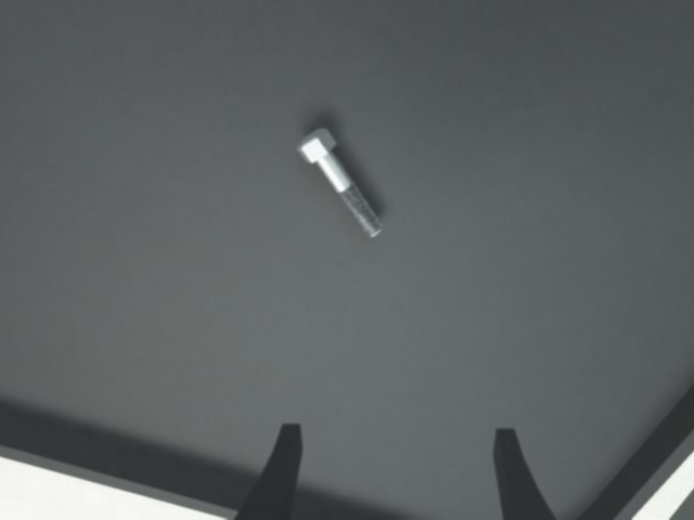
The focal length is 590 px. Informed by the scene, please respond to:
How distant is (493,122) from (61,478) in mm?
195

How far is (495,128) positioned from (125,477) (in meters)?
0.159

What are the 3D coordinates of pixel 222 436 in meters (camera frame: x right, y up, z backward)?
(-0.041, -0.059, -0.201)

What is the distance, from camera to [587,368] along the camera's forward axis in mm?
177

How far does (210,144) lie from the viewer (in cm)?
15.3

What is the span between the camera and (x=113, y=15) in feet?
0.459

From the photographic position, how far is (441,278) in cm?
16.6

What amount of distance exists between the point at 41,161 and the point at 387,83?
0.091m

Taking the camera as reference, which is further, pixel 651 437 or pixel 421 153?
pixel 651 437

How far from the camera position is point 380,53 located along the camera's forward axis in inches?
5.45

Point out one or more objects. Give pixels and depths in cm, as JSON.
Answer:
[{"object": "bolt", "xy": [338, 178], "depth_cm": 14.7}, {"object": "tray", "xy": [490, 286], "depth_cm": 16.6}]

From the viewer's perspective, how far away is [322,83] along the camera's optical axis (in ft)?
0.469

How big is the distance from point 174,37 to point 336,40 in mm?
38

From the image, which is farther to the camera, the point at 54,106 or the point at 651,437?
the point at 651,437

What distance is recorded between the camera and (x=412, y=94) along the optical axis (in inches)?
5.60

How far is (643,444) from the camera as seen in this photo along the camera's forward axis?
18.9cm

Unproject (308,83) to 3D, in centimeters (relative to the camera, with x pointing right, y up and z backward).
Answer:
(-0.9, 4.2, -14.3)
